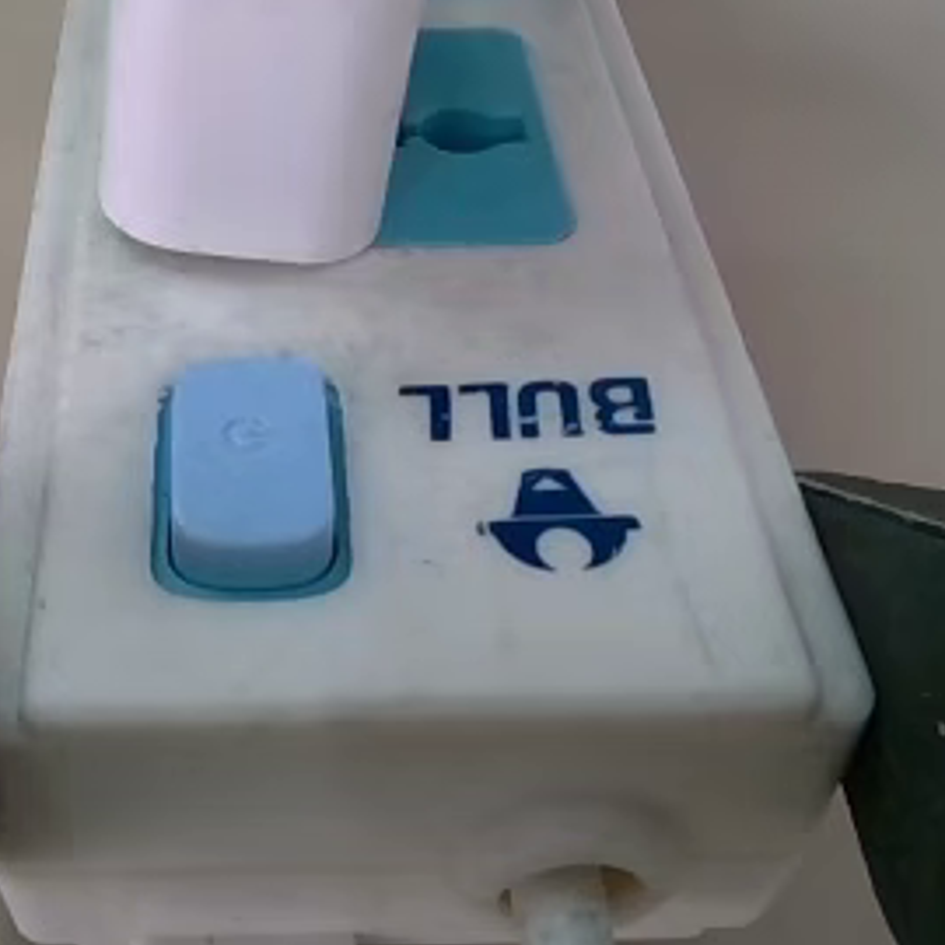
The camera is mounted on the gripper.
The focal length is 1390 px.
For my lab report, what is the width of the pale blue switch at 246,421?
Maybe 11 mm.
